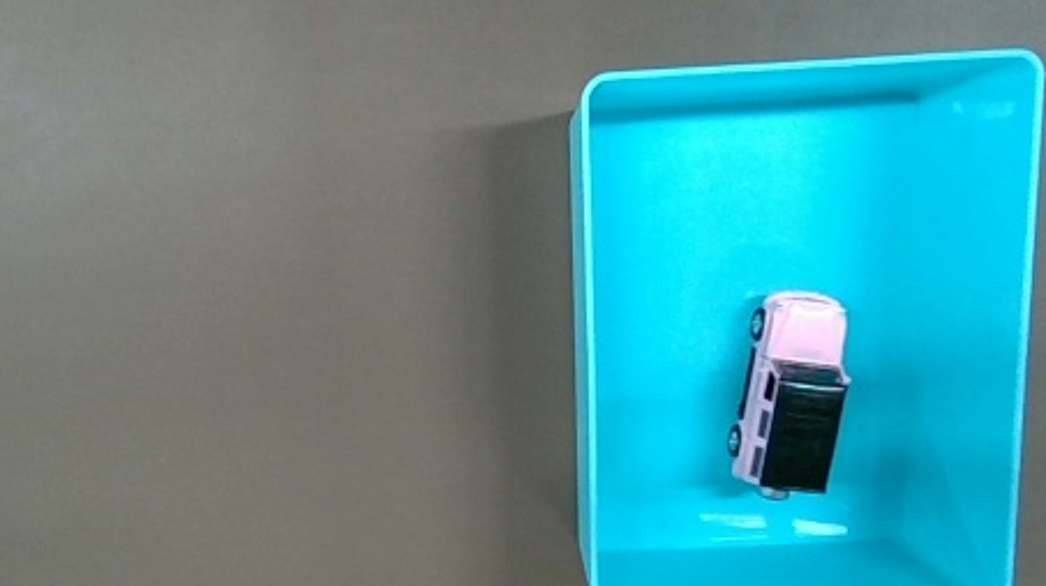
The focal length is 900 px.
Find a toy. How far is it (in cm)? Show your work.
Position in the image: (783, 439)
Endpoints: (771, 497), (810, 294)
Span in the image = sqrt((810 - 771)^2 + (497 - 294)^2) = 207 px
Actual span ≈ 13.1 cm
Distance from the camera = focal length * actual span / span in the image = 900 * 13.1 / 207 = 57.0 cm
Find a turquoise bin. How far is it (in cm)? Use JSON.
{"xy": [871, 181], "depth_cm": 55.6}
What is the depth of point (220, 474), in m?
0.61
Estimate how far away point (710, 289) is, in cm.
57.3
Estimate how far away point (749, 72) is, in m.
0.44
